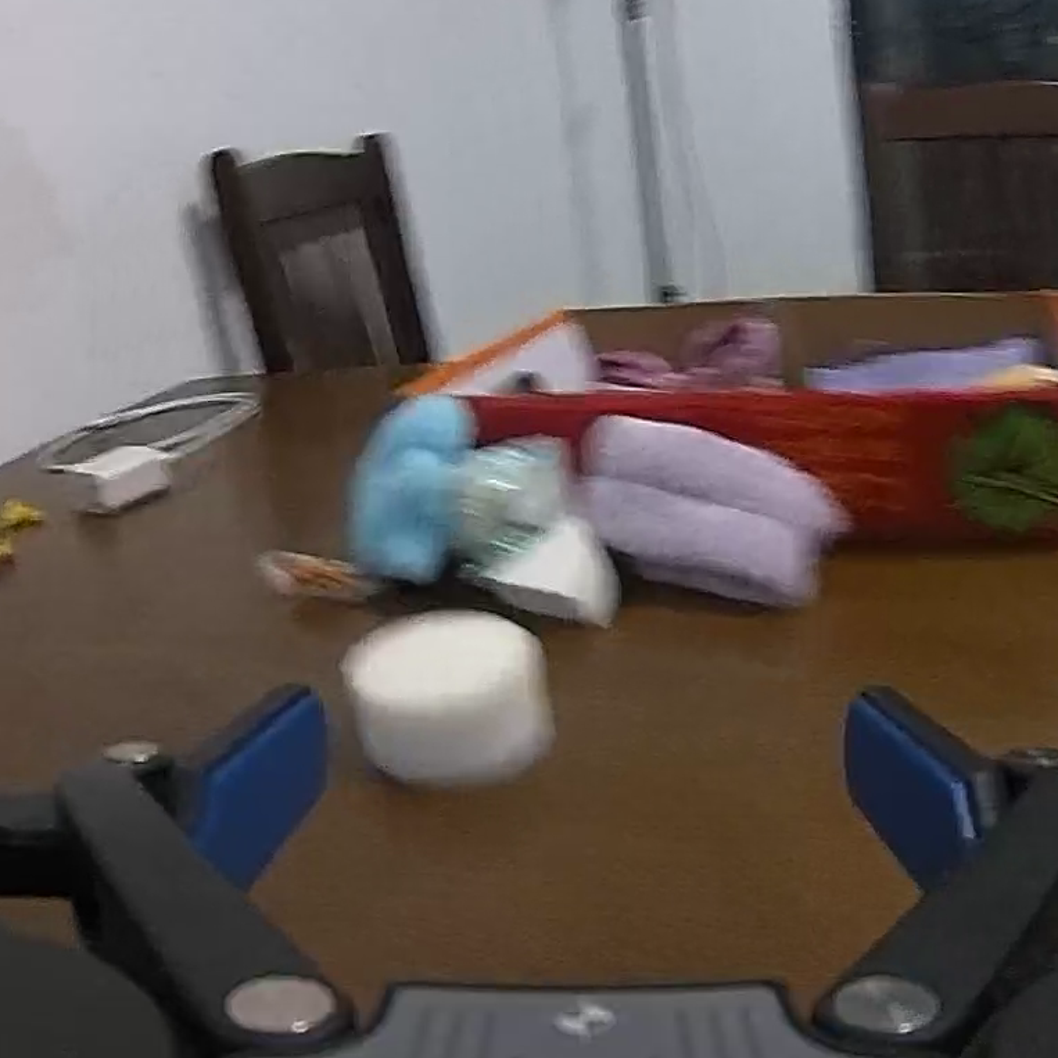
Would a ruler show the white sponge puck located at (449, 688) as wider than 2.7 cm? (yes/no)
Yes
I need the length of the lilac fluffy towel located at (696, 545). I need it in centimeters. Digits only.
9.3
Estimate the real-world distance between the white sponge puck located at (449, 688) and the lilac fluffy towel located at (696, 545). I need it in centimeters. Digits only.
12.9
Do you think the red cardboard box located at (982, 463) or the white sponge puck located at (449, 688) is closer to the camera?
white sponge puck
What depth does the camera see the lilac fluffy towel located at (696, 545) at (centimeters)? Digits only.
39.3
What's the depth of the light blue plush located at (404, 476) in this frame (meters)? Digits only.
0.426
